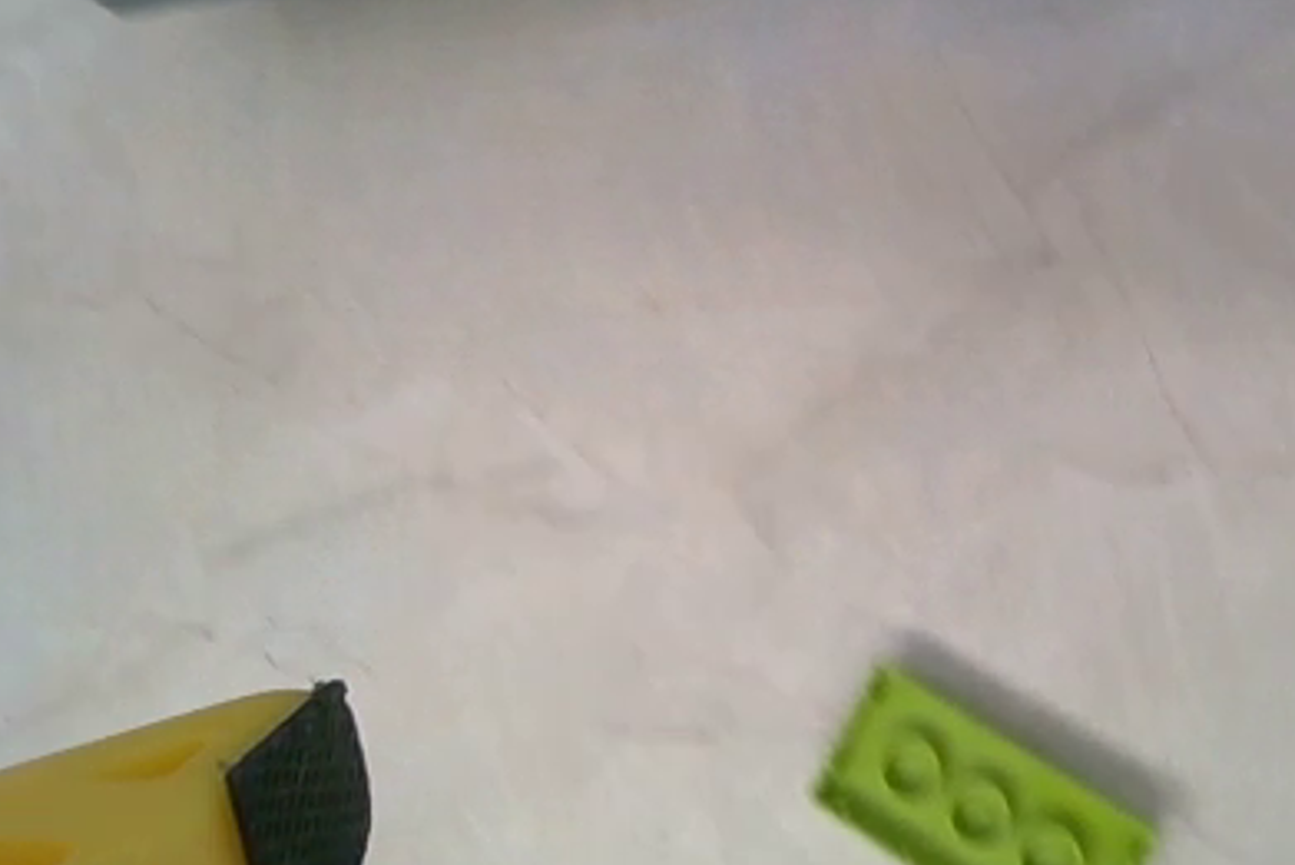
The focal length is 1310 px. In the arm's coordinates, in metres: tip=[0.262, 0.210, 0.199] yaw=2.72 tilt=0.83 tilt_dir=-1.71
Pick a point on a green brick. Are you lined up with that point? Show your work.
Green brick: at (988, 820)
Spot straight below the gripper: (1119, 718)
Gap right in the image ≈ -0.026 m
Gap up in the image ≈ -0.018 m
Image right, in the arm's axes = (cos(yaw), sin(yaw)) = (cos(2.72), sin(2.72)) = (-0.912, 0.409)
Image up, in the arm's axes = (-sin(yaw), cos(yaw)) = (-0.409, -0.912)
Move = gap right × image right + gap up × image up = -0.026 × (-0.912, 0.409) + (-0.018) × (-0.409, -0.912) = (0.031, 0.006) m
Goal = tip + move = (0.262, 0.210) + (0.031, 0.006) = (0.293, 0.216) m
Length of the move = √(0.031² + 0.006²) = 0.032 m
Lined up (within 0.02 m)? 0.032 ≥ 0.02, so no
